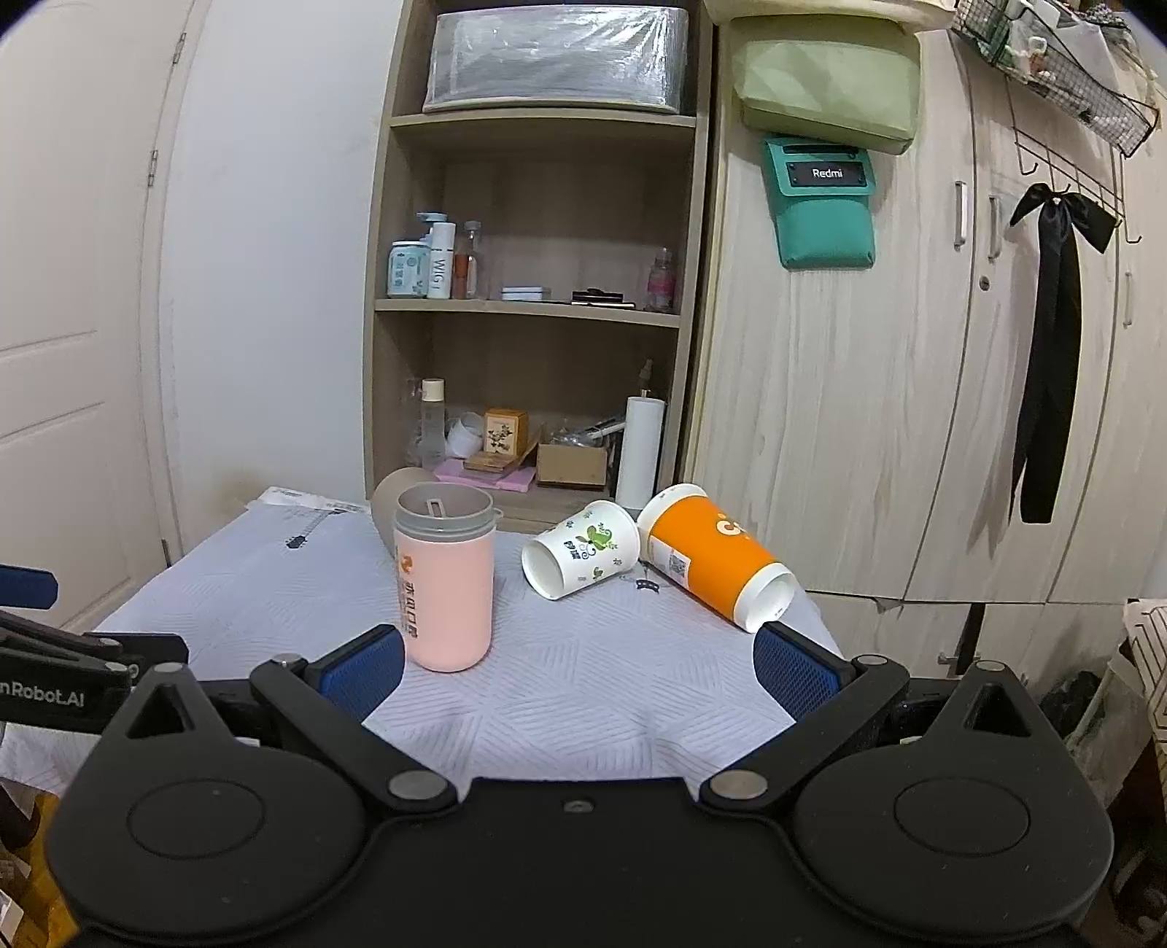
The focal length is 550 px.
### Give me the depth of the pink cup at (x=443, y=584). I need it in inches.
It's 11.9 inches away.

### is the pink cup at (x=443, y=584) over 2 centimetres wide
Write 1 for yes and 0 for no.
1

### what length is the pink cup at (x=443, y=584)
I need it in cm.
My estimate is 11.9 centimetres.

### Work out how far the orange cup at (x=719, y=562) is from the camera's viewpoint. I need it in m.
It's about 0.421 metres away.

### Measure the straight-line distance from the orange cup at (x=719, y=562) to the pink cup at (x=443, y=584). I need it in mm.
About 223 millimetres, straight-line.

